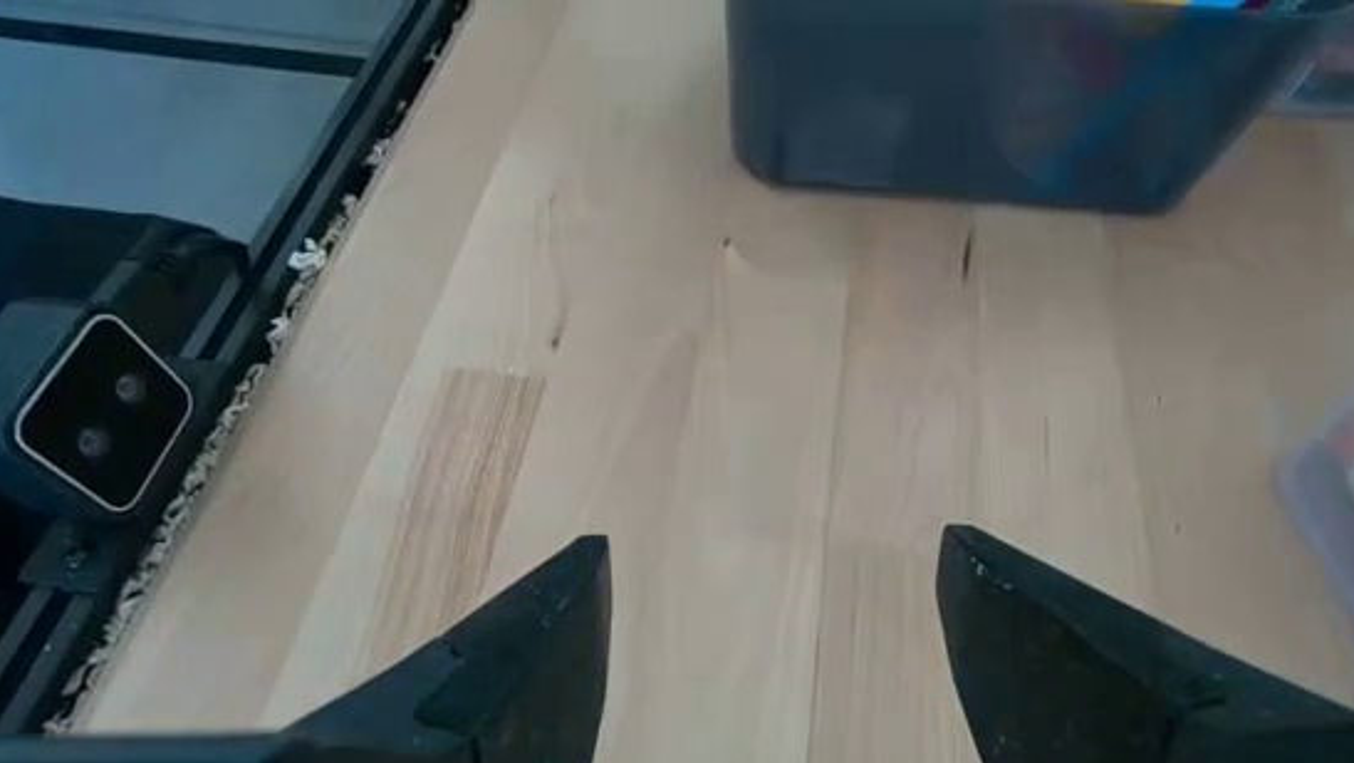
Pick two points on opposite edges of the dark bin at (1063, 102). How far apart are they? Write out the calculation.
Actual size ≈ 17.2 cm
Edges: (732, 102), (1260, 108)
Size in pixels = sqrt((1260 - 732)^2 + (108 - 102)^2) = 528 px
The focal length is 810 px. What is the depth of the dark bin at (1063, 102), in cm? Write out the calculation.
Depth = focal length * actual size / size in pixels = 810 * 17.2 / 528 = 26.4 cm
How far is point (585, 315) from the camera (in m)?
0.281
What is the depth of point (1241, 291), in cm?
28.9
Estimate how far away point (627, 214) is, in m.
0.308
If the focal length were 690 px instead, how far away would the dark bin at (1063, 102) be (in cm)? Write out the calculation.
Depth = focal length * actual size / size in pixels = 690 * 17.2 / 528 = 22.5 cm
